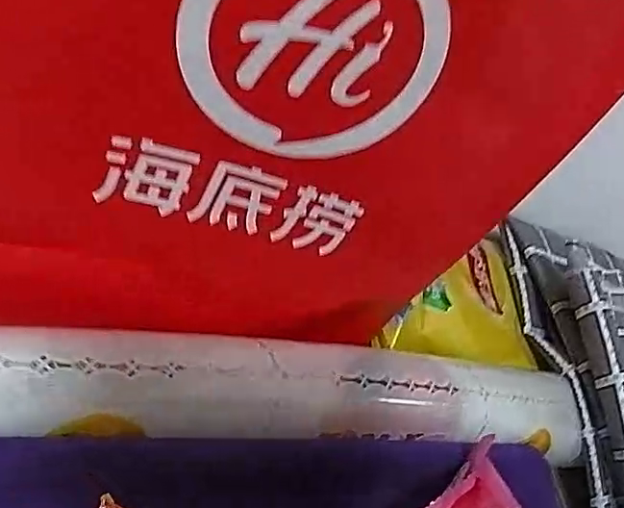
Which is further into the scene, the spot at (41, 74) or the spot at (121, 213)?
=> The spot at (121, 213).
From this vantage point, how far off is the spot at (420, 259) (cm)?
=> 25.3 cm.
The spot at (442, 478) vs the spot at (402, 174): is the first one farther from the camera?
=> Yes.
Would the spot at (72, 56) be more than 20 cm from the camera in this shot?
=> No.
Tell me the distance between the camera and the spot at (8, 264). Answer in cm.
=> 19.1 cm.
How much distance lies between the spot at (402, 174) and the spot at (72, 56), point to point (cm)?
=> 11.9 cm.
